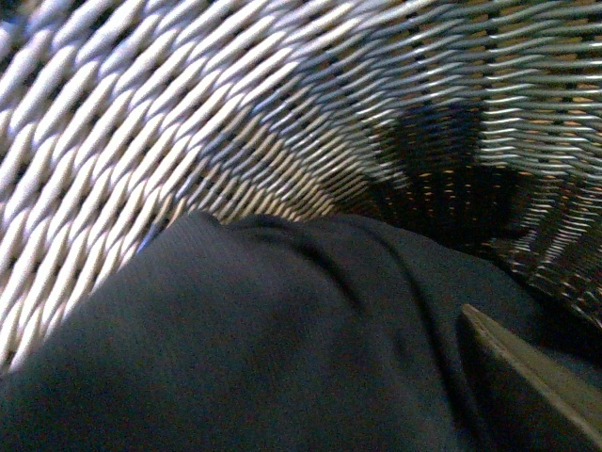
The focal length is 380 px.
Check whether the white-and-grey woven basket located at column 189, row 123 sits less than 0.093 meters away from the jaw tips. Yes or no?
No
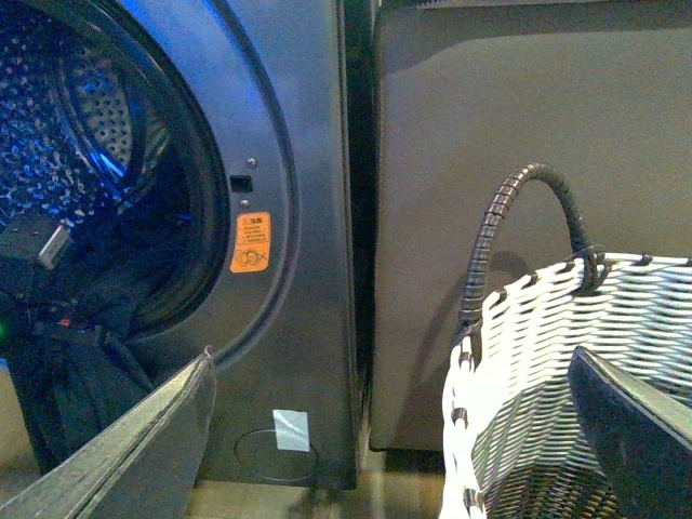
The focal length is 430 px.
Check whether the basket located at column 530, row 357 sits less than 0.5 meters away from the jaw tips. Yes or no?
Yes
